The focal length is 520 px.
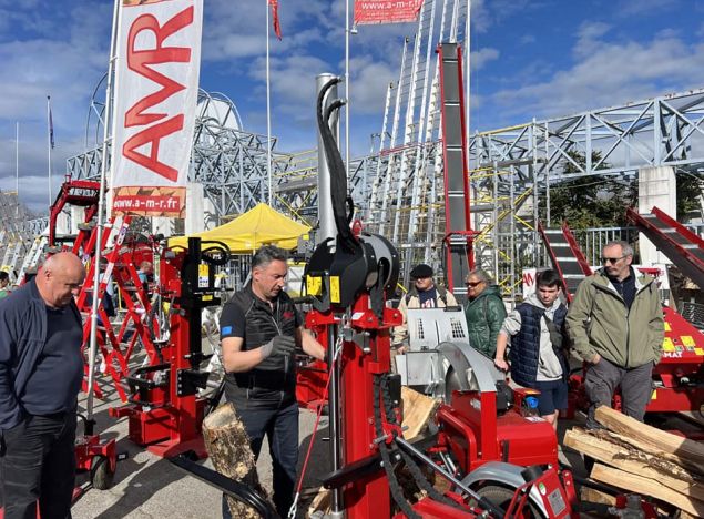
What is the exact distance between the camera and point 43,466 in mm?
2916

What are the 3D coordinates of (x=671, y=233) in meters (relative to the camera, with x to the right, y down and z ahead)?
(5.22, -0.43, 8.41)

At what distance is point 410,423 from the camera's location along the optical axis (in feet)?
14.5

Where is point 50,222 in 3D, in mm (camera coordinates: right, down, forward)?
(-3606, -444, 6160)

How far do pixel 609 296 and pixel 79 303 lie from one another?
5.78m

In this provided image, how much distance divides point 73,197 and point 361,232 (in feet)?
16.3

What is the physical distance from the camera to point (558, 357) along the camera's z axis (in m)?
4.09

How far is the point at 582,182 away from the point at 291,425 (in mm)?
18345

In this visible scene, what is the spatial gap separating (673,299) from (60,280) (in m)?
10.5

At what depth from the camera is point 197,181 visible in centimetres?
2466

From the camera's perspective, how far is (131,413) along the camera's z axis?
516 cm

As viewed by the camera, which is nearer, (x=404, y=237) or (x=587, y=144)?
(x=404, y=237)

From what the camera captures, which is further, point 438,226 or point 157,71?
point 438,226

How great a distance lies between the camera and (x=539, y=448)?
2963mm

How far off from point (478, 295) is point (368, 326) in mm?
3074

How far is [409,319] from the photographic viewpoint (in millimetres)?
5793

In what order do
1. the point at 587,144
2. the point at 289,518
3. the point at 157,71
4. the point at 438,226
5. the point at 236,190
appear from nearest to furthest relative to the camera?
1. the point at 289,518
2. the point at 157,71
3. the point at 438,226
4. the point at 587,144
5. the point at 236,190

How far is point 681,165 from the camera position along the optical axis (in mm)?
15172

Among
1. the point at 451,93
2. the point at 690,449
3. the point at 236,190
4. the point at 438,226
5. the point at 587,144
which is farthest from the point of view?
the point at 236,190

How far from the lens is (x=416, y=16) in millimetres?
12055

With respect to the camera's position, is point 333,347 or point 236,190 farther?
point 236,190

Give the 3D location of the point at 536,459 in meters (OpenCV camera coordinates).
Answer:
(1.06, 1.15, 2.96)

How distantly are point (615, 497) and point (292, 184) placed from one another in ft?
56.6
